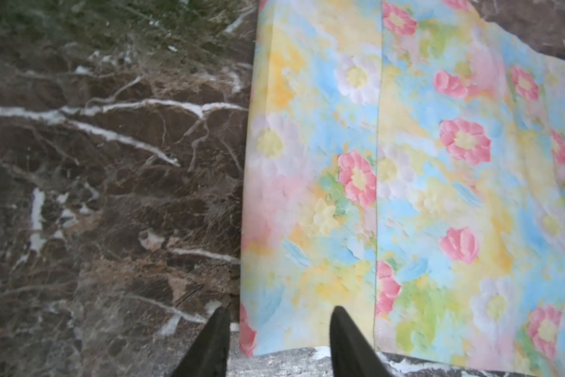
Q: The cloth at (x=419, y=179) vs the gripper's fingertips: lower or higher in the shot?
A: higher
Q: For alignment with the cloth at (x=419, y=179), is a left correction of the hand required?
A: no
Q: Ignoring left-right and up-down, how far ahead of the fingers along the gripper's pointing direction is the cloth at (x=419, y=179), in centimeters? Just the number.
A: 12.4
